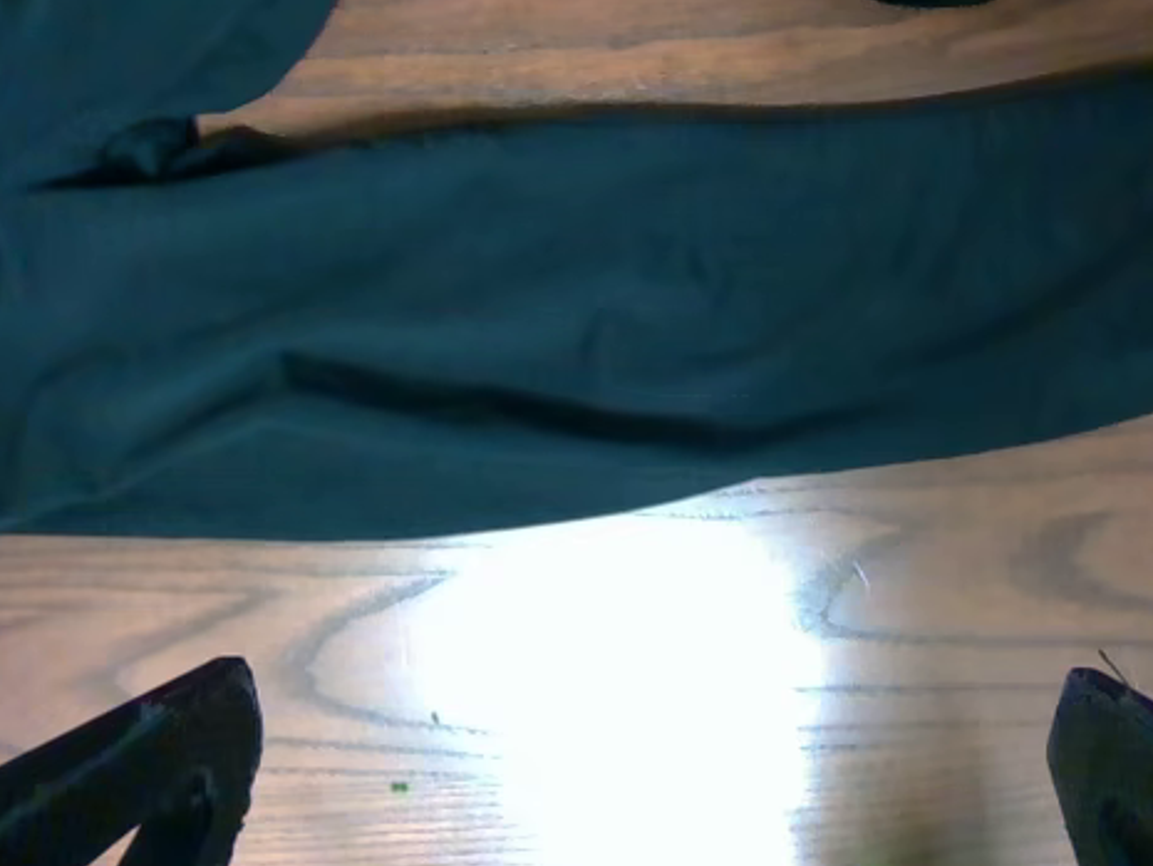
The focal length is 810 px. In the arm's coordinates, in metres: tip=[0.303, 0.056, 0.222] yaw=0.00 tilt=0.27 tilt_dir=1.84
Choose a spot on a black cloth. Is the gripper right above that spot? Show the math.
Black cloth: pixel (489, 326)
Where the gripper would land: (701, 426)
Offset right in the image ≈ -0.084 m
Offset up in the image ≈ 0.039 m
Image right, in the arm's axes = (cos(yaw), sin(yaw)) = (cos(0.00), sin(0.00)) = (1.000, 0.000)
Image up, in the arm's axes = (-sin(yaw), cos(yaw)) = (0.000, 1.000)
Move = offset right × image right + offset up × image up = -0.084 × (1.000, 0.000) + 0.039 × (0.000, 1.000) = (-0.084, 0.039) m
Target = tip + move = (0.303, 0.056) + (-0.084, 0.039) = (0.219, 0.095) m
Distance to move = √((-0.084)² + 0.039²) = 0.093 m
Lined up (within 0.02 m)? 0.093 ≥ 0.02, so no
